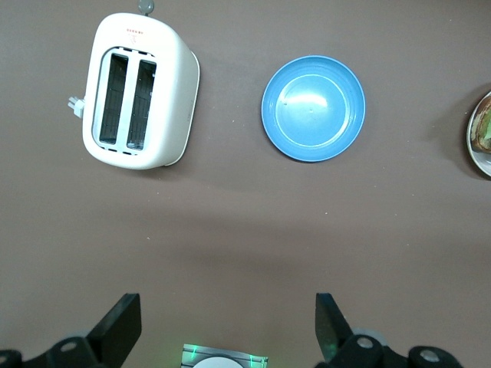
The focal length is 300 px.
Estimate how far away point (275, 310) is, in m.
0.659
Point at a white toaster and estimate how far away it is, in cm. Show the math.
Pixel: (135, 110)
Edges: (118, 165), (152, 18)
Size in pixels = sqrt((152 - 118)^2 + (165 - 18)^2) = 151 px
Physical size: about 21.6 cm
Depth = focal length * physical size / size in pixels = 300 * 21.6 / 151 = 42.9 cm
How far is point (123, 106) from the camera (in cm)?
43.1
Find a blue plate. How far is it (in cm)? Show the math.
Pixel: (312, 109)
Edges: (313, 55), (313, 161)
Size in pixels = 161 - 55 = 106 px
Physical size: about 19.8 cm
Depth = focal length * physical size / size in pixels = 300 * 19.8 / 106 = 56.0 cm
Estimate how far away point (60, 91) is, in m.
0.584
